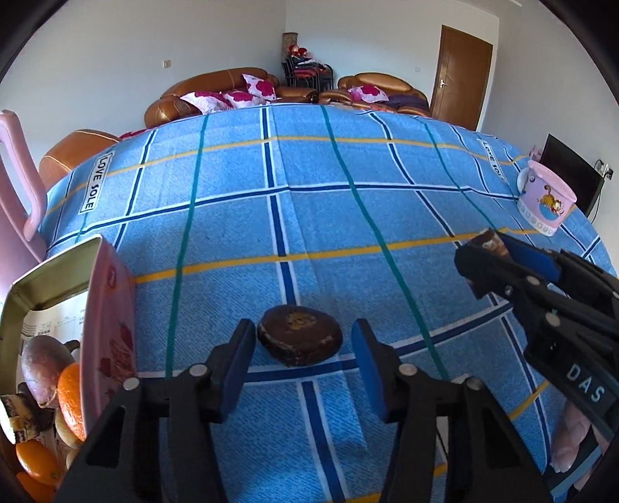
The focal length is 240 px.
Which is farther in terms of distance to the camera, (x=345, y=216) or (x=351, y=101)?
(x=351, y=101)

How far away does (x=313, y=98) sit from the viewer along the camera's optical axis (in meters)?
2.628

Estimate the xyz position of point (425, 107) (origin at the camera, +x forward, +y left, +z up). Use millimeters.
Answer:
(2404, -1696, 2172)

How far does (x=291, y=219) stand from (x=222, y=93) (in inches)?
101.84

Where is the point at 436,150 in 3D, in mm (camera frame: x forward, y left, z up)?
(265, -187, 160)

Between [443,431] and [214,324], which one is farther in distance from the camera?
[214,324]

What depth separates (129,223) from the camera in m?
0.187

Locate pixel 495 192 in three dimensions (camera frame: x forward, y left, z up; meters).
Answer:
(0.260, -0.294, 0.111)

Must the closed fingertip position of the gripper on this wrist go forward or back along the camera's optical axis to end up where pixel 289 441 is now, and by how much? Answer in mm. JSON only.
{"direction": "back", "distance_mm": 41}

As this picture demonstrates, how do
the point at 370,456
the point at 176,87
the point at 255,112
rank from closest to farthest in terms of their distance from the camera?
the point at 370,456 < the point at 255,112 < the point at 176,87

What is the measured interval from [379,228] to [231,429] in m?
0.177

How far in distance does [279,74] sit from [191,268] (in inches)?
160.87

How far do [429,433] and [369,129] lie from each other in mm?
310

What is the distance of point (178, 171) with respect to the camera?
0.216 metres

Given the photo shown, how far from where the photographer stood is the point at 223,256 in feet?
0.540

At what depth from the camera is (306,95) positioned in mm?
2503

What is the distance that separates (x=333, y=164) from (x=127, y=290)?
22.2 centimetres

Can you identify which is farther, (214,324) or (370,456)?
(214,324)

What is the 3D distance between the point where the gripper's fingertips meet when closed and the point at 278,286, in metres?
0.032

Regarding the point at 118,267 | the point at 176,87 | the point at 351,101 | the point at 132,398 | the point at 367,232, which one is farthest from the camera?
the point at 351,101

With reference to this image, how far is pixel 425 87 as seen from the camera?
257.2 centimetres

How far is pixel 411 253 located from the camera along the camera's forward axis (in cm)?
17.3

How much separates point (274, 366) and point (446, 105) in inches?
171.01

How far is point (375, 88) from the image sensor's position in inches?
96.16

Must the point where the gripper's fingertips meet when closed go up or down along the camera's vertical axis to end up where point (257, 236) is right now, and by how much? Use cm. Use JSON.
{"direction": "up", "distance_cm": 5.6}

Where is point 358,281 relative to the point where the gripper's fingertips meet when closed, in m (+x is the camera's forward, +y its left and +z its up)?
(0.024, -0.037, 0.024)

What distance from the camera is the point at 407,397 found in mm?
61
